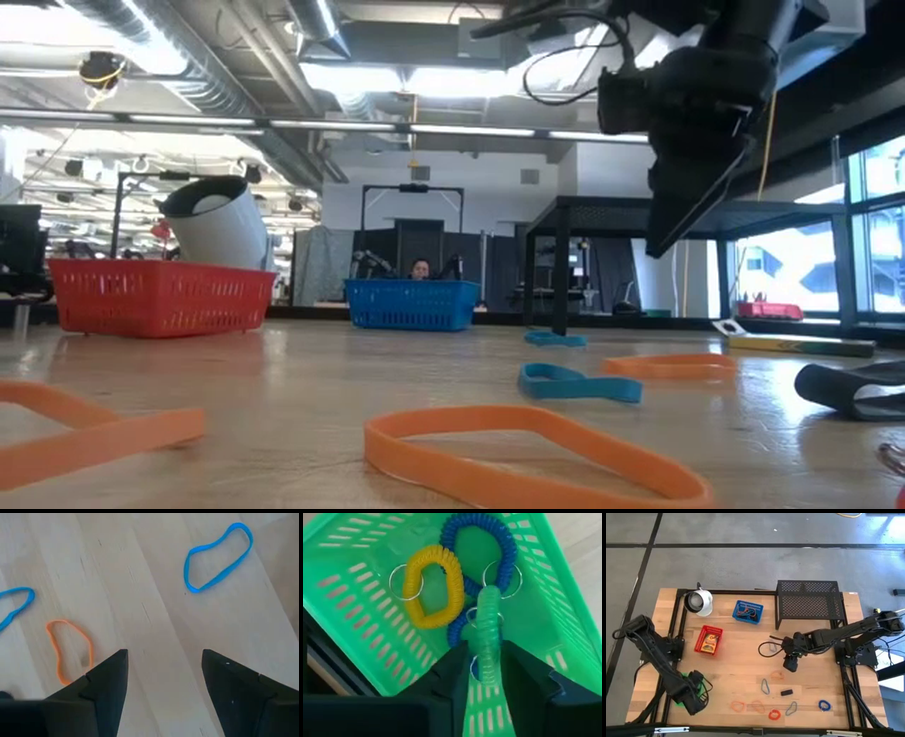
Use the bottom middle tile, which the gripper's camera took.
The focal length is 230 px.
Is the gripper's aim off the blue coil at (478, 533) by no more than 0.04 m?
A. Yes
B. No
B
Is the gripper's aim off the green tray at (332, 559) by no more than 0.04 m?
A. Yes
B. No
B
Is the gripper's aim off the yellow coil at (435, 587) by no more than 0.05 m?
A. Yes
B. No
A
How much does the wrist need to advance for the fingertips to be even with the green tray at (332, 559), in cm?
3.0 cm.
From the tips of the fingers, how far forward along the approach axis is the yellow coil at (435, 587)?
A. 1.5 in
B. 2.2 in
B
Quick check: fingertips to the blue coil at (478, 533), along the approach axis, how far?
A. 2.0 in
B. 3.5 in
A
